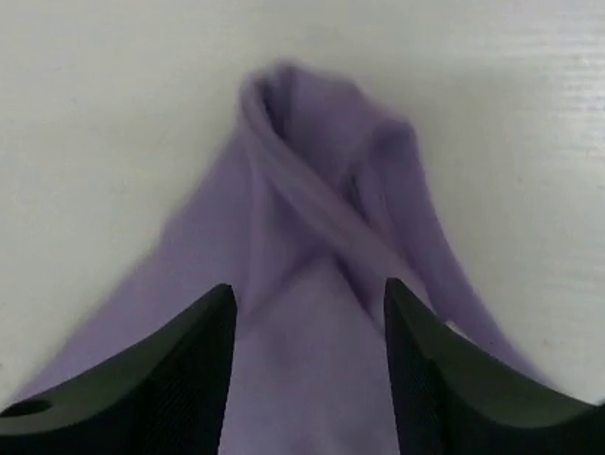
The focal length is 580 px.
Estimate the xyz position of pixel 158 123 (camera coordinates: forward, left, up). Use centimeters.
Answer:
(22.0, 5.4, 3.9)

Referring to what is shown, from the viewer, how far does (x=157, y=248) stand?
229 mm

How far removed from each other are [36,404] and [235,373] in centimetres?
14.5

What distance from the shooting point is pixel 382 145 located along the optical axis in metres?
0.192

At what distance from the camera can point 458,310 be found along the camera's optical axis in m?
0.194

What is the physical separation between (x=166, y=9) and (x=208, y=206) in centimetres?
7.3

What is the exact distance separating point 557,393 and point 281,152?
0.136m

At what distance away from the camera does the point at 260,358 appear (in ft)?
0.709

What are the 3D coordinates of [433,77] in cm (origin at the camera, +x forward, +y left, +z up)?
(18.6, -4.3, 4.9)

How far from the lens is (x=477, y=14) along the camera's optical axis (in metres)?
0.179

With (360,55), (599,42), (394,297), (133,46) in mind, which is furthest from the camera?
(133,46)

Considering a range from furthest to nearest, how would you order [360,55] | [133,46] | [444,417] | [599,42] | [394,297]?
1. [133,46]
2. [360,55]
3. [599,42]
4. [394,297]
5. [444,417]

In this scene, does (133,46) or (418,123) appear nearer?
(418,123)

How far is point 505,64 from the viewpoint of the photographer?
7.03 inches

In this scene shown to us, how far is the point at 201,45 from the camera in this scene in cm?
21.0

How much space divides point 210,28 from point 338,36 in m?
0.048

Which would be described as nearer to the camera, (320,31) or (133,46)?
(320,31)

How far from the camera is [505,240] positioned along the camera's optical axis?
18.7 centimetres

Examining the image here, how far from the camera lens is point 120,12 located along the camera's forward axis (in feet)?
0.714

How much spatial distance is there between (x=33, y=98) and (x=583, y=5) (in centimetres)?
20.4

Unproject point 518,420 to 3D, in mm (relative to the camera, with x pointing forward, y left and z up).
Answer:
(63, -24, -21)

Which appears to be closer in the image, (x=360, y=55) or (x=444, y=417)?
(x=444, y=417)

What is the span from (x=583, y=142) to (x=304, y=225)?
94mm
